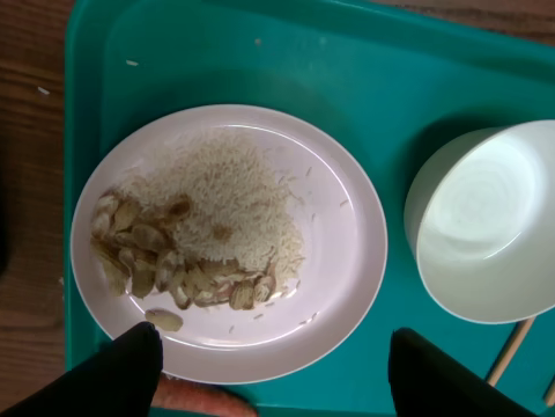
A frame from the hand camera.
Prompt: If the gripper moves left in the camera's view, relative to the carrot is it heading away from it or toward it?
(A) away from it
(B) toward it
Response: (B)

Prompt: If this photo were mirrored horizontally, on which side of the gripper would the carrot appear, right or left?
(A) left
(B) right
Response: (B)

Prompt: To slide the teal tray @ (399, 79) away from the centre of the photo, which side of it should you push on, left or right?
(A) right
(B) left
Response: (B)

